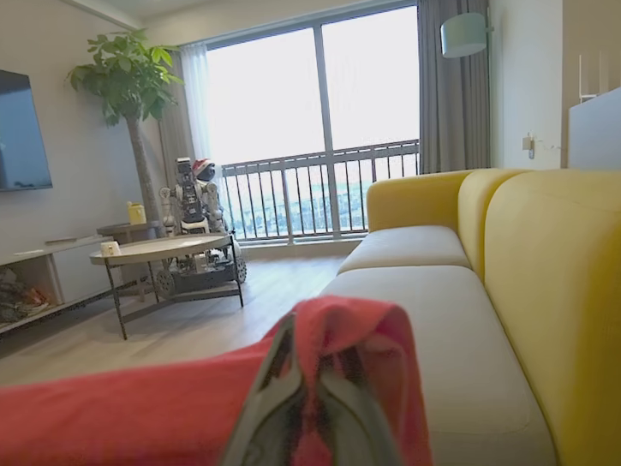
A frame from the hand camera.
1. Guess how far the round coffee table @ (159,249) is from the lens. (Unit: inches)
That's 89 inches.
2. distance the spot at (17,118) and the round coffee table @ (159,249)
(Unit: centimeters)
133 centimeters or so.
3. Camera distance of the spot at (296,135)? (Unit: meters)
Around 4.00 meters.
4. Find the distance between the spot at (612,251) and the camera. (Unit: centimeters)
It's roughly 53 centimeters from the lens.
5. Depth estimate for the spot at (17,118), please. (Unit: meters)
2.62 meters from the camera.
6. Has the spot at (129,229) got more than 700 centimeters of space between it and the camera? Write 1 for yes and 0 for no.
0
